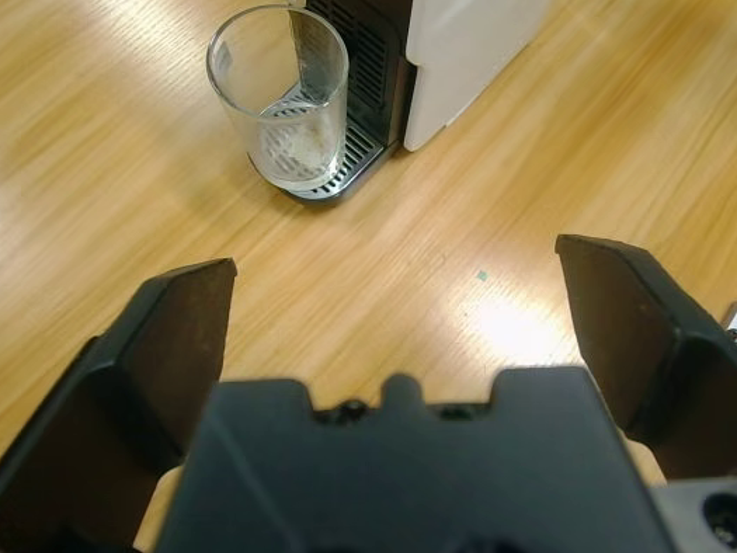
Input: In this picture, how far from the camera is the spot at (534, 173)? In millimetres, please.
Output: 340 millimetres.
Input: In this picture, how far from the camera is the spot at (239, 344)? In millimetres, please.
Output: 290 millimetres.
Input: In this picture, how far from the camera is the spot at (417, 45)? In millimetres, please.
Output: 219 millimetres.
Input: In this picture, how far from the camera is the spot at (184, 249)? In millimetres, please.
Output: 307 millimetres.
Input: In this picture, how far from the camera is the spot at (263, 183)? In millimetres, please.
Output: 325 millimetres.
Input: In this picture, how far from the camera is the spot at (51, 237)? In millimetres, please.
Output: 304 millimetres.
